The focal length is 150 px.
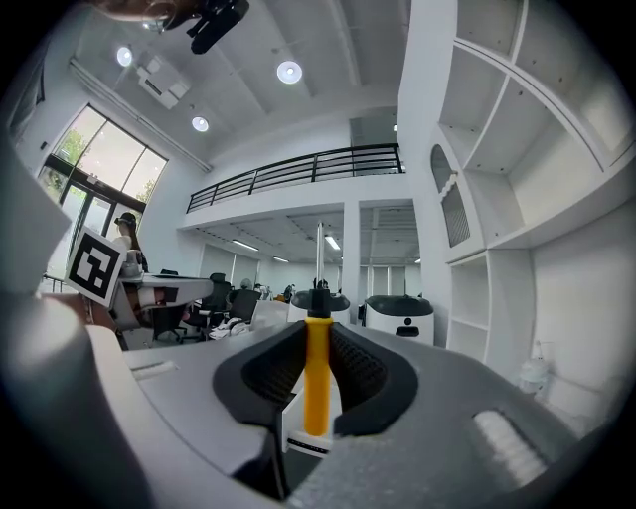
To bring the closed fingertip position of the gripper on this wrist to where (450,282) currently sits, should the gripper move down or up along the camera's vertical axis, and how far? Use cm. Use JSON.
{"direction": "down", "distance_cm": 9.6}

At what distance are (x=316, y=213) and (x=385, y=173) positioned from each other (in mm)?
1449

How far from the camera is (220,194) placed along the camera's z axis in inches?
135.62

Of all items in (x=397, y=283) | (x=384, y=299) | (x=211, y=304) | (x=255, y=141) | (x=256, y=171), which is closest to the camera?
(x=384, y=299)

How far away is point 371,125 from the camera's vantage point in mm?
3139

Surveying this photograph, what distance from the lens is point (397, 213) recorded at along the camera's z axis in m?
2.617

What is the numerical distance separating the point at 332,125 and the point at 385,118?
1.379m

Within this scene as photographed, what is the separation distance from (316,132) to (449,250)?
3711 mm

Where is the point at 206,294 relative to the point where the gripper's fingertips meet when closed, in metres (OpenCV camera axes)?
(-0.158, 0.012, 0.078)

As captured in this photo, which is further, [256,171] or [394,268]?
[394,268]

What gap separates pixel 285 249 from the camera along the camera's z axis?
17.991 feet

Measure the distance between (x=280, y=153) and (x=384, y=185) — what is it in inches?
100.55

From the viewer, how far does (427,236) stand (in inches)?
53.69

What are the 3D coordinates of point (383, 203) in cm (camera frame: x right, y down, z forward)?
(90.3, -66.5, 199.3)

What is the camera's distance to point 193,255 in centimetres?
428.4

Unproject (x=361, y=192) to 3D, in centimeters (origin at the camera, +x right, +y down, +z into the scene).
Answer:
(59.3, -82.1, 202.1)

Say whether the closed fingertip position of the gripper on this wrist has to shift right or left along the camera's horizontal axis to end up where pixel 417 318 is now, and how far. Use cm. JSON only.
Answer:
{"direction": "right", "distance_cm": 68.1}

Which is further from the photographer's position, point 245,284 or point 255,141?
point 245,284

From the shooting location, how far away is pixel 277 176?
9.329 feet

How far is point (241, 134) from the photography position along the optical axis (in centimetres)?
357.6

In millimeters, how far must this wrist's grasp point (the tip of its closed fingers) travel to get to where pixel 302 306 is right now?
1069

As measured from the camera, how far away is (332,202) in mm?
2118

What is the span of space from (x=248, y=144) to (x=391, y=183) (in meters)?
4.093

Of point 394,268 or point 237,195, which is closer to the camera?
point 237,195

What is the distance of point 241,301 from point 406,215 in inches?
124.60

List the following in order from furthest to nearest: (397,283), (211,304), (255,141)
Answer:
1. (397,283)
2. (255,141)
3. (211,304)

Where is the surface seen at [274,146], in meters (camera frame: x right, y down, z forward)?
(-1.120, -2.595, 3.260)
